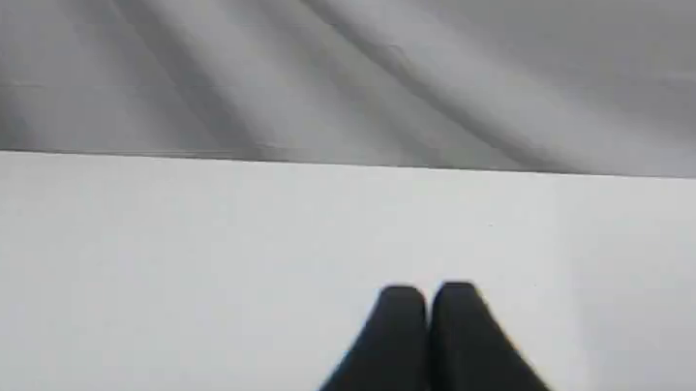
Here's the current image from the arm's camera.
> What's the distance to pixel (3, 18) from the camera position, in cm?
Roughly 120 centimetres.
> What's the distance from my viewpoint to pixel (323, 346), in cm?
That's 50 centimetres.
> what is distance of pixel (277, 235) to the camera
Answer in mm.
It's 620 millimetres away.
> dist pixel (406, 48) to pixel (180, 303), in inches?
Approximately 29 inches.
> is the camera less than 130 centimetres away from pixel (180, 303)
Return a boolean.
True
